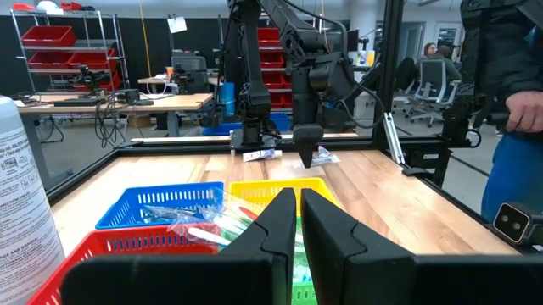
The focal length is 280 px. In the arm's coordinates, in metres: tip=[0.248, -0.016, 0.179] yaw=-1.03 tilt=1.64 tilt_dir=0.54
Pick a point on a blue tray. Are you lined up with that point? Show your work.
Blue tray: at (189, 195)
Going straight down, the gripper lands: below the image
Error right in the image ≈ -0.139 m
Error up in the image ≈ 0.292 m
Image right, in the arm's axes = (cos(yaw), sin(yaw)) = (cos(-1.03), sin(-1.03)) = (0.515, -0.857)
Image up, in the arm's axes = (-sin(yaw), cos(yaw)) = (0.857, 0.515)
Move = error right × image right + error up × image up = -0.139 × (0.515, -0.857) + 0.292 × (0.857, 0.515) = (0.179, 0.270) m
New position = tip + move = (0.248, -0.016) + (0.179, 0.270) = (0.427, 0.254) m
Length of the move = √(0.179² + 0.270²) = 0.324 m
Lined up (within 0.02 m)? 0.324 ≥ 0.02, so no
